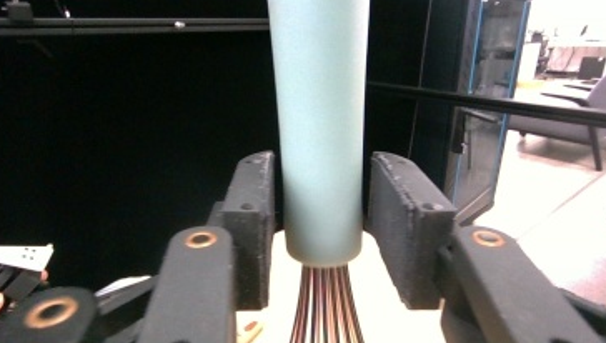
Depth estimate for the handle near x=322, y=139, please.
Depth: 88 millimetres.
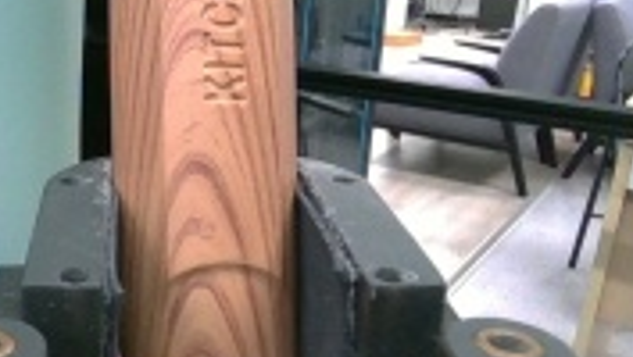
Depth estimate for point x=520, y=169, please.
Depth: 3208 millimetres.
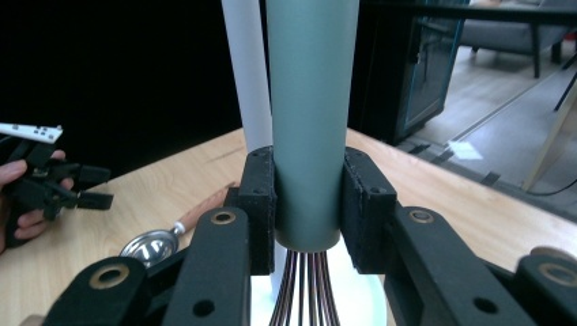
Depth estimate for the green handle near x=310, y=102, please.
Depth: 80 millimetres.
